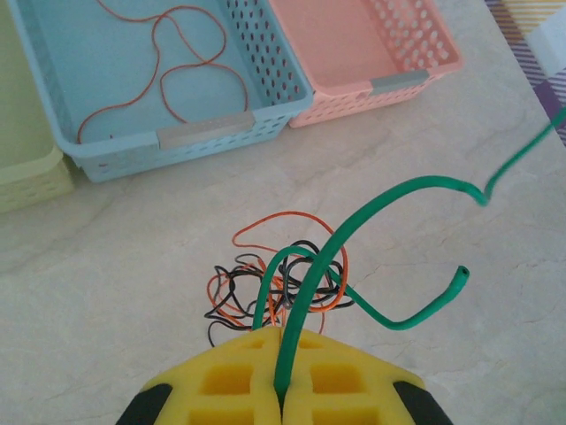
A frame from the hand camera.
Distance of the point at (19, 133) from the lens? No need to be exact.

I'd estimate 304 mm.

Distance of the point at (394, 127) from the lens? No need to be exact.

I'd estimate 443 mm.

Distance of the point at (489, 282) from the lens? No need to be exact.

I'd estimate 416 mm.

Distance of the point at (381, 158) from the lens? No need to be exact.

I'd estimate 421 mm.

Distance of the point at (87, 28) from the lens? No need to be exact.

I'd estimate 350 mm.

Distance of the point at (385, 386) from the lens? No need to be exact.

I'd estimate 62 mm.

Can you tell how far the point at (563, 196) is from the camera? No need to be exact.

Around 503 mm.

